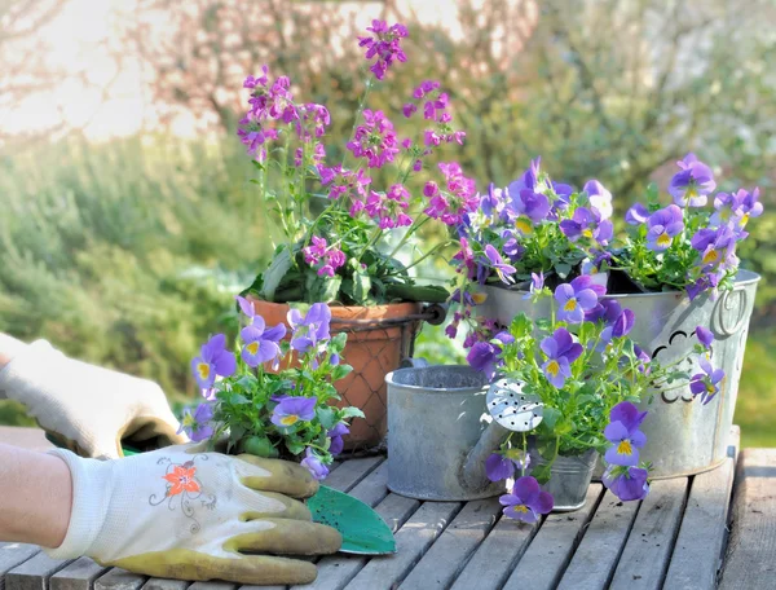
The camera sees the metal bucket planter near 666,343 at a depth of 1.4 m.
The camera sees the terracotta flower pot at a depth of 1.6 m.
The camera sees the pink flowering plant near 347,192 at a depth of 1.6 m.
